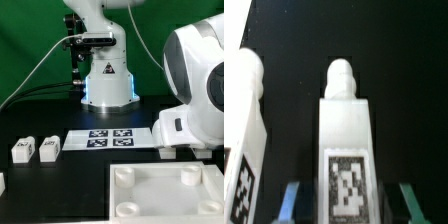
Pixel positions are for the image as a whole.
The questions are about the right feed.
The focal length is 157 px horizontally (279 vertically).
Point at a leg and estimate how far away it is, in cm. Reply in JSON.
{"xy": [347, 130], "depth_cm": 8.0}
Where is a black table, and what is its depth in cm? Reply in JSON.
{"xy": [399, 60], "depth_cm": 15.4}
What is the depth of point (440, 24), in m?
0.179
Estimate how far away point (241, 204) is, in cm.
8.3
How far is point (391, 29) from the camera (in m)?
0.168
